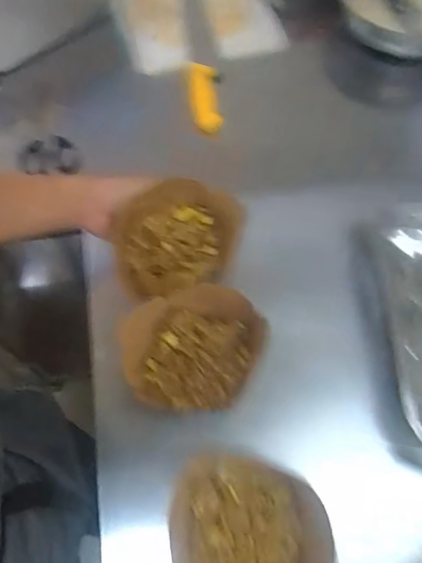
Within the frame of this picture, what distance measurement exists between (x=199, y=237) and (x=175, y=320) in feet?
0.31

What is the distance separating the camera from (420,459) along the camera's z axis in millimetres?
474

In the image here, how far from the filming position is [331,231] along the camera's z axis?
1.768 feet

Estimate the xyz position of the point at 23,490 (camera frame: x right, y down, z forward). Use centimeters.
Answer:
(-14.5, 15.9, 35.7)

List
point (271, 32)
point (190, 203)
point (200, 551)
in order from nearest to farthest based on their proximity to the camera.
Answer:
point (200, 551)
point (190, 203)
point (271, 32)

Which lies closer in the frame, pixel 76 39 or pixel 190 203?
pixel 190 203

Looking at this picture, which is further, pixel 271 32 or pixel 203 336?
pixel 271 32

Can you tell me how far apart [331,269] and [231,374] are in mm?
178

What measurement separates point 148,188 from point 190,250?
0.08 metres

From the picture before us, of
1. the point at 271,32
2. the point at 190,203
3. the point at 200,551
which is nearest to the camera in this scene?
the point at 200,551

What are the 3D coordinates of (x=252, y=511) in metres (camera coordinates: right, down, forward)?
(0.035, 0.204, 0.424)

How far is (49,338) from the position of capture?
108.0cm

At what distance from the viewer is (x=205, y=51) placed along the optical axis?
68.5 cm

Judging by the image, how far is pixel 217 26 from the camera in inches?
26.19

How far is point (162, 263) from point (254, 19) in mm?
405

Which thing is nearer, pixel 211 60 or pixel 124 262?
pixel 124 262

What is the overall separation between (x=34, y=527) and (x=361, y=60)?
68.3 centimetres

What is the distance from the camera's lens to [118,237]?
0.51 m

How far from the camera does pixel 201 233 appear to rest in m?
0.51

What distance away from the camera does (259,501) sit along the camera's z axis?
1.398ft

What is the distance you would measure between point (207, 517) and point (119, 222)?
30.0 cm

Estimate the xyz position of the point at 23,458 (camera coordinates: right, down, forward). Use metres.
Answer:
(-0.155, 0.145, 0.381)

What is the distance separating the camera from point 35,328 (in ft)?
3.55
